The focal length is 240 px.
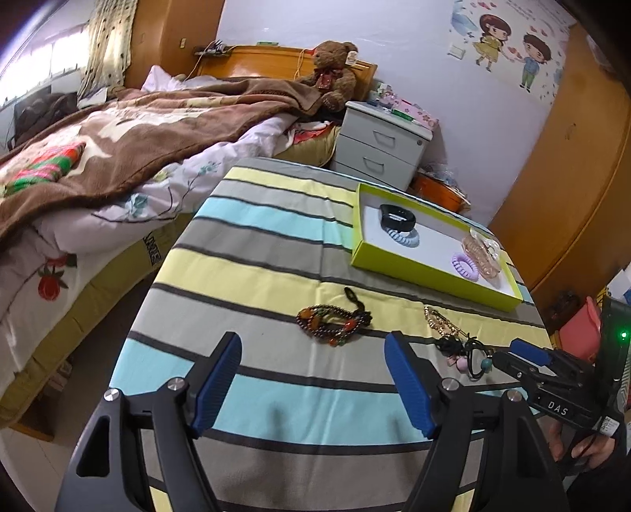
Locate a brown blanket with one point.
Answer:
[118, 146]

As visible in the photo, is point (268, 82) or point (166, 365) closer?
point (166, 365)

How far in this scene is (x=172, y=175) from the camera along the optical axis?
1.337 ft

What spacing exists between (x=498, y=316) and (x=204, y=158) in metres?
0.637

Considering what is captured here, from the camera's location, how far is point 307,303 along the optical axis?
0.703 feet

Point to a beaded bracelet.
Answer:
[333, 321]

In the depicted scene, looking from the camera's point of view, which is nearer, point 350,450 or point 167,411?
point 167,411

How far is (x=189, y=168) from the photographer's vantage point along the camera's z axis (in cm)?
44.2

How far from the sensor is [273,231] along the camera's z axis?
10.57 inches

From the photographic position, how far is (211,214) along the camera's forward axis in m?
0.265

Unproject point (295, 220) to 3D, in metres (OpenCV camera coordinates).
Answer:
(-0.020, -0.061, 0.292)

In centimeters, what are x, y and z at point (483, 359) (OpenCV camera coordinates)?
(19.5, 10.0, 21.1)

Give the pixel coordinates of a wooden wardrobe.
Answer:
(572, 177)

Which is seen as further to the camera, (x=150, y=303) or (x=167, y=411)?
(x=150, y=303)

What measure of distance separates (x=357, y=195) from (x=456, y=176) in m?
1.326

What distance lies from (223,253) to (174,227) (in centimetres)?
35.8

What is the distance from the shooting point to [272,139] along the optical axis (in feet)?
2.104

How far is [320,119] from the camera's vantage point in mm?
1017

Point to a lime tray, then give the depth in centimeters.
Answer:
[430, 274], 24.9 centimeters

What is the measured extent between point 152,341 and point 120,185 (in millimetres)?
379

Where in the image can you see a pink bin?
[580, 335]

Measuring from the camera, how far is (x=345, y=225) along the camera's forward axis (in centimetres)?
30.8

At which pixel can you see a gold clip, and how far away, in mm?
(440, 321), 236 mm
